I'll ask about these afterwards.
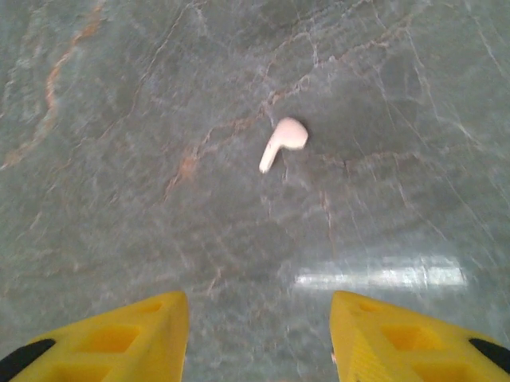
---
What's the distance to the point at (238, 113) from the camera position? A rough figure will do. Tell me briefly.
Roughly 17 centimetres from the viewpoint.
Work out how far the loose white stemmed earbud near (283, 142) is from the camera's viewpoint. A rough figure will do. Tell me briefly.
Roughly 15 centimetres.
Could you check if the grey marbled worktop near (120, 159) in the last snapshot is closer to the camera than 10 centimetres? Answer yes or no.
No
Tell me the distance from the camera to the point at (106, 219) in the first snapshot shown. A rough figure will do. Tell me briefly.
Roughly 23 centimetres from the viewpoint.
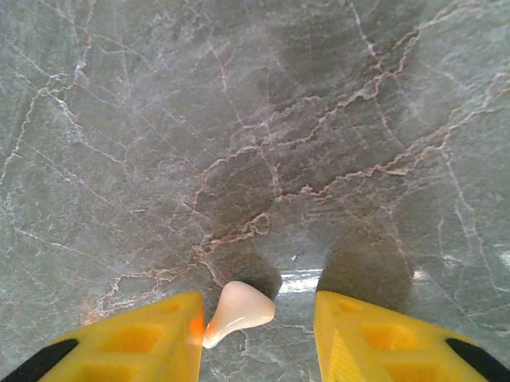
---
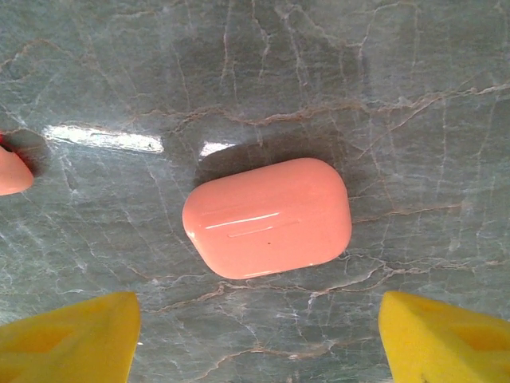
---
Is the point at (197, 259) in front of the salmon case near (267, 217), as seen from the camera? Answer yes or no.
No
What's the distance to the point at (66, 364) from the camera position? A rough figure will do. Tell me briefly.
I'd estimate 6 centimetres.
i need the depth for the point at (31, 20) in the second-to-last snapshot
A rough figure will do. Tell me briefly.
Estimated at 8 centimetres.
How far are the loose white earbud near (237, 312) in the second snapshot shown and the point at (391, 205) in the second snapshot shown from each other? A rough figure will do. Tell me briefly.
I'd say 5 centimetres.
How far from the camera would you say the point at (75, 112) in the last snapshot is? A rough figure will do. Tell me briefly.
Maybe 10 centimetres.
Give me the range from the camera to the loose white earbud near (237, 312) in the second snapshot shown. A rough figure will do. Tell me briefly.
Maybe 9 centimetres.
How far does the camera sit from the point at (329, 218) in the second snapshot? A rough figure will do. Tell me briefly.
Estimated at 8 centimetres.
